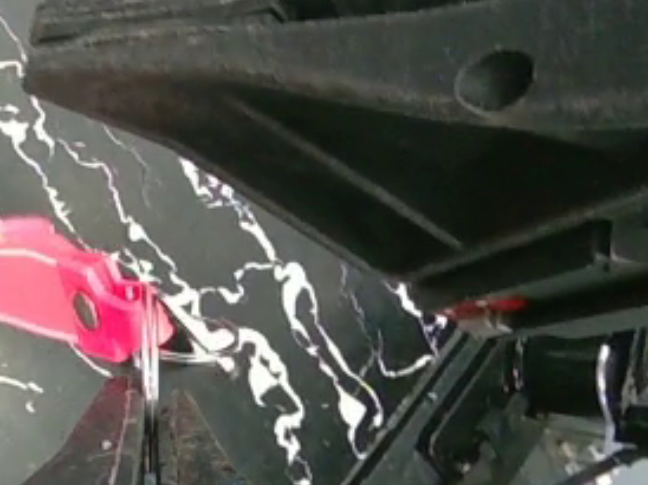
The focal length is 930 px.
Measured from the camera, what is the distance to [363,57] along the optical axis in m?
0.128

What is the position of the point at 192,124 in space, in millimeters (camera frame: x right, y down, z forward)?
(-22, -19, 151)

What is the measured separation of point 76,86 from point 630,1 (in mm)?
82

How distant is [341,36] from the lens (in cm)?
13.0

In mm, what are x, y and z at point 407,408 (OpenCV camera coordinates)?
(43, 89, 512)

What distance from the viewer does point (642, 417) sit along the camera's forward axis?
47.1 cm

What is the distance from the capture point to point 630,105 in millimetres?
108

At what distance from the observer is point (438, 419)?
0.518 metres

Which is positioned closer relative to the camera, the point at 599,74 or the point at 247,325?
the point at 599,74

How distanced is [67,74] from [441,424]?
1.329 feet

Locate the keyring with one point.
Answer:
[48, 280]

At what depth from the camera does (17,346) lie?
357mm

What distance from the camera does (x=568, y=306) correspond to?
0.161 m

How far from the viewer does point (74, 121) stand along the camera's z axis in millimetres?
378

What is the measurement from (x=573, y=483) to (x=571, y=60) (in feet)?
1.743

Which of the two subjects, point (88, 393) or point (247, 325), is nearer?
point (88, 393)

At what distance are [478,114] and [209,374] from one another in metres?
0.320

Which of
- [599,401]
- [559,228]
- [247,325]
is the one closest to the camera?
[559,228]
